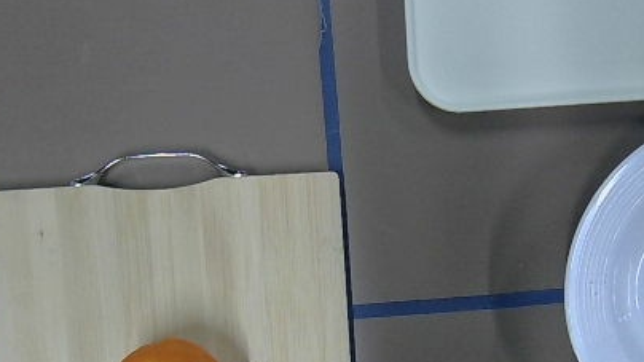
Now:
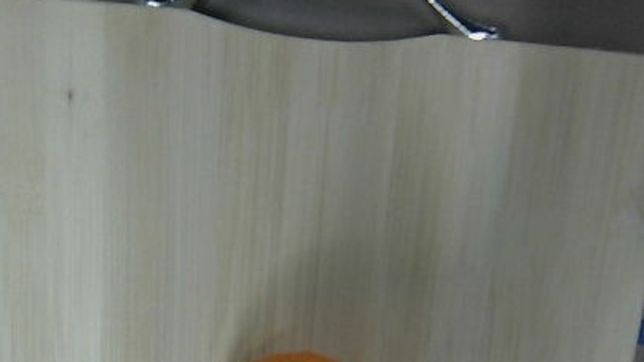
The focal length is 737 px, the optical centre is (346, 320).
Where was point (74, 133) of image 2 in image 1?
[42, 252]
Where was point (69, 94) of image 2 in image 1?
[41, 234]
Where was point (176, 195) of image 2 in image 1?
[91, 273]
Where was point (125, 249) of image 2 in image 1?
[71, 302]
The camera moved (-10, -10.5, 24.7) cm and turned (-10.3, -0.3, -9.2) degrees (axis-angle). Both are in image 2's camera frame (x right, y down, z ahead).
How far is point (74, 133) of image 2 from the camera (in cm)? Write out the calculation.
Match in image 1: (42, 252)
Lens distortion: small
With the camera's turn undone = (42, 252) rotated by (10.3, 0.3, 9.2) degrees = (61, 65)
Parallax in y = 65 - 133 = -68 px
Pixels from centre = 65 - 320 = -255 px
Depth = (focal length * move down - pixels from centre * move ahead) / parallax = (737 * (-10.5) - (-255) * 24.7) / (-68) = (-7738.5 - (-6298.5)) / (-68) = -1440 / (-68) = 21.2 cm
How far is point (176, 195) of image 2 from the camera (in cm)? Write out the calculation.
Match in image 1: (91, 273)
Lens distortion: small
With the camera's turn undone = (91, 273) rotated by (10.3, 0.3, 9.2) degrees = (109, 96)
Parallax in y = 96 - 195 = -99 px
Pixels from centre = 96 - 320 = -224 px
Depth = (focal length * move down - pixels from centre * move ahead) / parallax = (737 * (-10.5) - (-224) * 24.7) / (-99) = (-7738.5 - (-5532.8)) / (-99) = -2205.7 / (-99) = 22.3 cm
